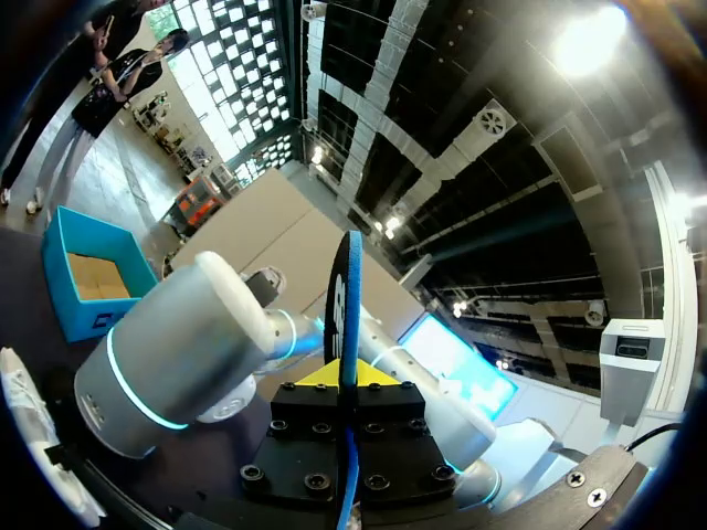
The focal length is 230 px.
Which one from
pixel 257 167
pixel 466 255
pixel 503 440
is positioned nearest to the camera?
pixel 503 440

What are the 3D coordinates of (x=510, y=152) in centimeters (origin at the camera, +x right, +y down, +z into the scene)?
(314.6, -232.9, 339.0)

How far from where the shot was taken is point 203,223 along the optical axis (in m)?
3.36

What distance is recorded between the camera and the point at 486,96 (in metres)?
2.87

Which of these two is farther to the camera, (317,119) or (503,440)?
(317,119)

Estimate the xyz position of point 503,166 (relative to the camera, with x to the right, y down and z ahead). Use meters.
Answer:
(3.149, -2.174, 3.756)

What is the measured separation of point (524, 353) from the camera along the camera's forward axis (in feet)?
21.98

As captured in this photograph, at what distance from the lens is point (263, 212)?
94.00 inches

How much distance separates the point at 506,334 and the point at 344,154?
8739 mm

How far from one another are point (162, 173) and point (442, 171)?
6938mm

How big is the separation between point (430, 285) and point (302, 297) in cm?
737.4

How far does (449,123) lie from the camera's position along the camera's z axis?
3937 mm

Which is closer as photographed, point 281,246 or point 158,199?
point 281,246

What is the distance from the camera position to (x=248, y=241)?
2.30m

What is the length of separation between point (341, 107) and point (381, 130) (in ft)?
5.53

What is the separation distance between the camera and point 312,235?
2.34m

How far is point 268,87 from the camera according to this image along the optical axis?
5.59m

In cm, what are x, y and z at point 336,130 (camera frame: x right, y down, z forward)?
(-50.6, -463.5, 675.0)

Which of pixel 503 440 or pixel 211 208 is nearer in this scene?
pixel 503 440

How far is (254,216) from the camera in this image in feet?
7.78

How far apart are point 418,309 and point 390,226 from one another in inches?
256.39

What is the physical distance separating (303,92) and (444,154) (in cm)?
520.5

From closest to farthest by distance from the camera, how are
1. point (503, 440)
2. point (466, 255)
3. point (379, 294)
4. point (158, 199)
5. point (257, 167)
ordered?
point (503, 440) < point (379, 294) < point (158, 199) < point (466, 255) < point (257, 167)
